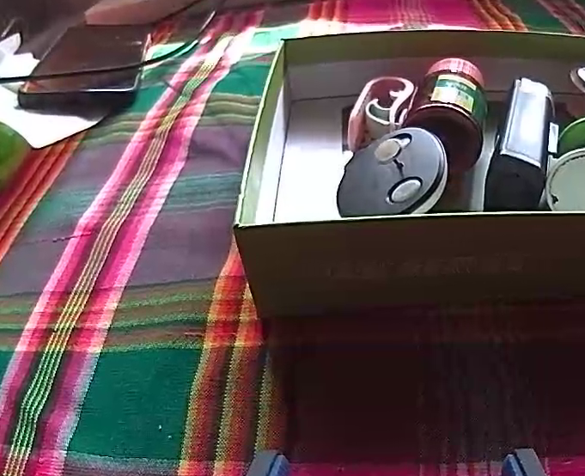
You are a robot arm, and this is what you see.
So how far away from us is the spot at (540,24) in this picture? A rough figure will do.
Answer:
That's 0.35 m.
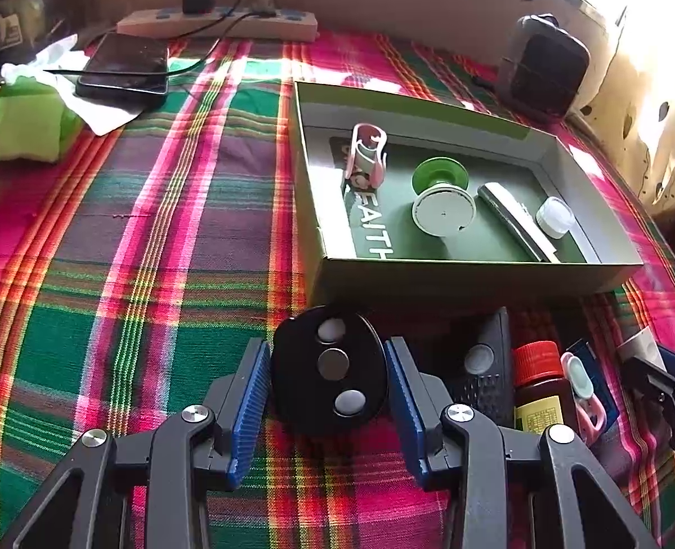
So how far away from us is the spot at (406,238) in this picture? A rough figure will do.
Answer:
That's 0.18 m.
